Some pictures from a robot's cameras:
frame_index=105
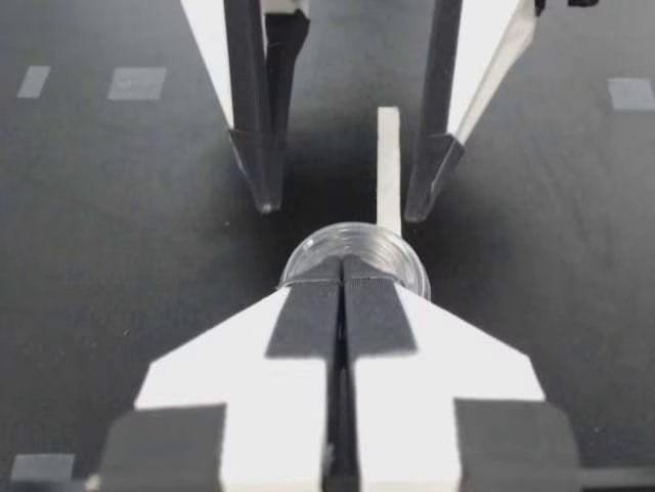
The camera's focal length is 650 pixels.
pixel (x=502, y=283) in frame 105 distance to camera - 228 millimeters.
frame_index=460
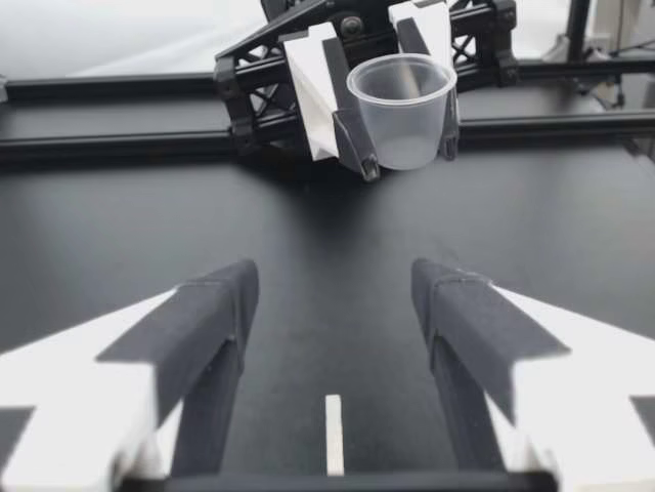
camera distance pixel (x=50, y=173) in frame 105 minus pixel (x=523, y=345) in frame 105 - 38 millimeters.
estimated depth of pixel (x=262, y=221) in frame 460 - 556 millimeters.
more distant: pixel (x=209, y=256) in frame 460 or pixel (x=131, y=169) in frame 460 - Pixel (x=131, y=169) in frame 460.
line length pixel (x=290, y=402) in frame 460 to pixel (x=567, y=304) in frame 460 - 205 millimeters.
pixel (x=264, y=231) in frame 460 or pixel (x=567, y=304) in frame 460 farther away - Pixel (x=264, y=231) in frame 460.
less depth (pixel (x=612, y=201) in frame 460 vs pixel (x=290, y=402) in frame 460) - Pixel (x=290, y=402) in frame 460.
